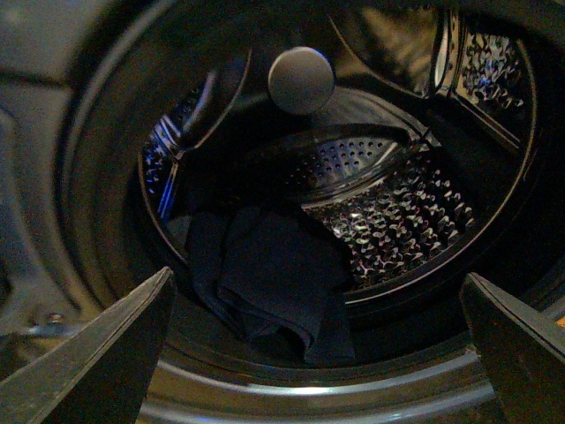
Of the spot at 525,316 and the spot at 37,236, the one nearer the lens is the spot at 525,316.
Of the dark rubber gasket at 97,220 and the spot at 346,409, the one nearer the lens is the dark rubber gasket at 97,220.
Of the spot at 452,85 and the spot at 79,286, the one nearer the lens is the spot at 79,286.
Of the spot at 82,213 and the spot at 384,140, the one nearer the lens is the spot at 82,213.
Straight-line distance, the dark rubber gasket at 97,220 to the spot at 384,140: 57.7 cm.
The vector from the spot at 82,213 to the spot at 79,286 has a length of 5.7 cm.
